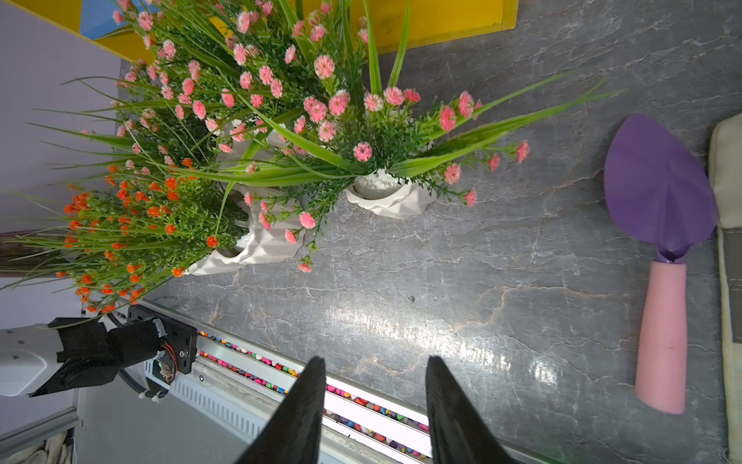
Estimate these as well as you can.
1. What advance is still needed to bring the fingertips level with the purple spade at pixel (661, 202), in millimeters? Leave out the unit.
114
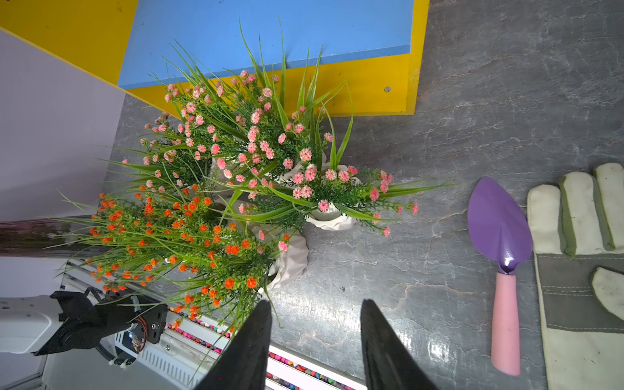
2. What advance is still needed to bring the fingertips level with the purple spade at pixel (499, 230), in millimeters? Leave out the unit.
151
